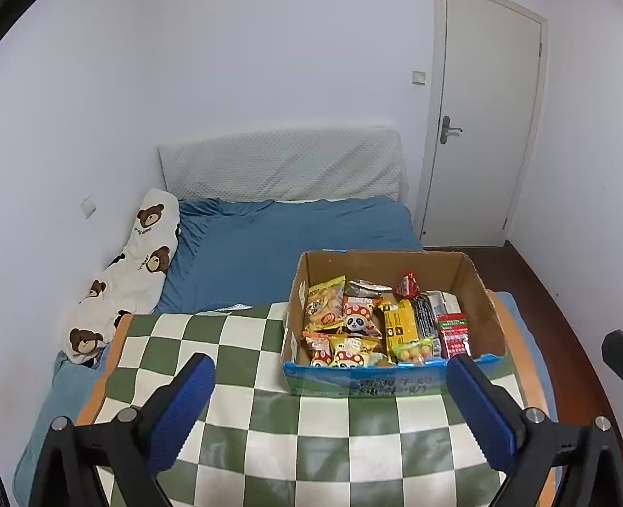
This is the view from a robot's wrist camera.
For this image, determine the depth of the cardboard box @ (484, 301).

approximately 1.3 ft

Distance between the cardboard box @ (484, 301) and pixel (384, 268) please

approximately 0.6 ft

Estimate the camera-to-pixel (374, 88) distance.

approximately 4.2 ft

